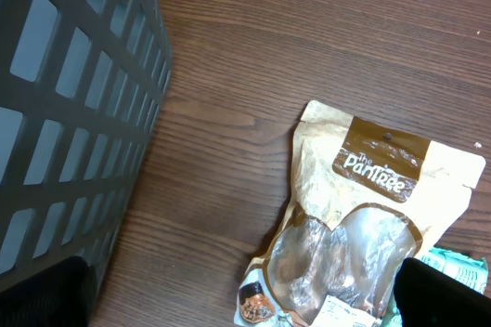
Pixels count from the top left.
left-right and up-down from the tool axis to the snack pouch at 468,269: 206mm right / 124mm down
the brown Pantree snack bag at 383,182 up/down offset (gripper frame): 54mm down
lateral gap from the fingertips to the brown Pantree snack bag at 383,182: 130mm right
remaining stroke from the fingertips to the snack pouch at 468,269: 126mm
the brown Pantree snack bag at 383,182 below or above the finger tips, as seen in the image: above
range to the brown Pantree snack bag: 261mm
